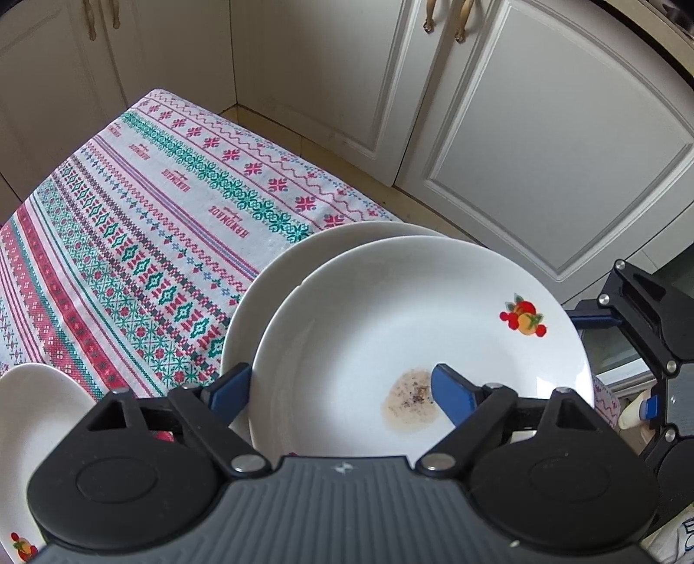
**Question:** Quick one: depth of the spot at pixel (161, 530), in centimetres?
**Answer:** 3.7 centimetres.

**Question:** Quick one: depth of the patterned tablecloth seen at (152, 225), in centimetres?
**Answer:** 21.7 centimetres.

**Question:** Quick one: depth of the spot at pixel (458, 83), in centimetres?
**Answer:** 52.6 centimetres.

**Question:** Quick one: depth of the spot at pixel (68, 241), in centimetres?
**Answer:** 20.3 centimetres.

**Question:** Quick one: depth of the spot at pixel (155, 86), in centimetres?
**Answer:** 65.3 centimetres.

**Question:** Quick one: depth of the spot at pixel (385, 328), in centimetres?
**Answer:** 16.7 centimetres.

